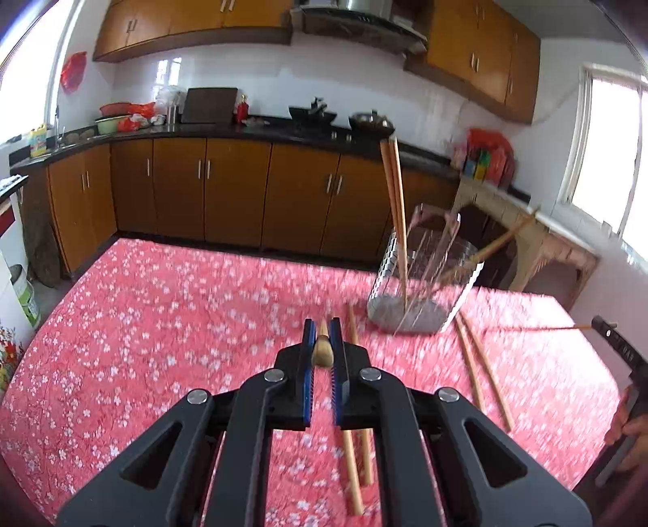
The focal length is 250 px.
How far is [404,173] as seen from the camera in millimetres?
1334

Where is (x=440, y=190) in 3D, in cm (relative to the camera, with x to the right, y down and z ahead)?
(72.8, -45.4, 139.6)

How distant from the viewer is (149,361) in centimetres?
21.3

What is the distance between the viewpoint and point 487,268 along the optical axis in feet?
3.875

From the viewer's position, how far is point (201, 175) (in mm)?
1247

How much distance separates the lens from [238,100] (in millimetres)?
1478

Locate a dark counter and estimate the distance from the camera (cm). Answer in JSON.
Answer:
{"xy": [243, 133], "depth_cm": 116.4}

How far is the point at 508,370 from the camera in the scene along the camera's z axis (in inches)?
11.72

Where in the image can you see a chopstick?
(322, 348)

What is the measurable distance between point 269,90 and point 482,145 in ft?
5.626

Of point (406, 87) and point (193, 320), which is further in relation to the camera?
point (406, 87)

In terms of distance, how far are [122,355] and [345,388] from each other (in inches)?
11.13

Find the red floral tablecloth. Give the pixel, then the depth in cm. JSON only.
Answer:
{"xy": [162, 316], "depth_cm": 27.3}

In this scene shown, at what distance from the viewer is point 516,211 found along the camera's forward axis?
0.853 m

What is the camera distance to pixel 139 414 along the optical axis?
15.9 centimetres

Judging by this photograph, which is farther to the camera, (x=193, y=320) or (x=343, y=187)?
(x=343, y=187)

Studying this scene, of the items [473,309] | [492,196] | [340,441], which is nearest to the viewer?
[340,441]

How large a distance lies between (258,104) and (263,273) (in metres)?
1.665

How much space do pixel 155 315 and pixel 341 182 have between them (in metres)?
1.242

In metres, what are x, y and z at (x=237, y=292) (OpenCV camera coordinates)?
(-0.125, 0.043, 0.347)

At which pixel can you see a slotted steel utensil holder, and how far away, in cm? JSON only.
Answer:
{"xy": [421, 279], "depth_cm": 32.0}
